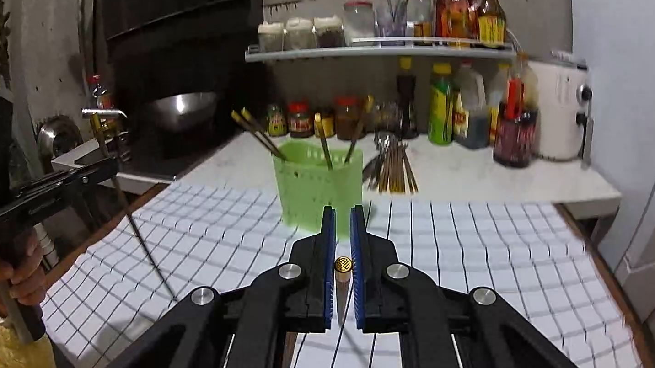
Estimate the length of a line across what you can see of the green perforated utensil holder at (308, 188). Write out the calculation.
Physical size ≈ 14.2 cm
Opposite edges: (277, 182), (361, 194)
Size in pixels = √((361 - 277)² + (194 - 182)²) = 85 px
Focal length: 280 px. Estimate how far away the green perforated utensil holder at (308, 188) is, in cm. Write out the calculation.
Distance from the camera = focal length · physical size / size in pixels = 280 · 14.2 / 85 = 46.8 cm
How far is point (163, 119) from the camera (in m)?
0.75
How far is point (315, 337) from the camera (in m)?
0.27
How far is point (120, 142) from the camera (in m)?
0.92
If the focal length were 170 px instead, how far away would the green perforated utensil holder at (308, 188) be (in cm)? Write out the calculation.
Distance from the camera = focal length · physical size / size in pixels = 170 · 14.2 / 85 = 28.4 cm
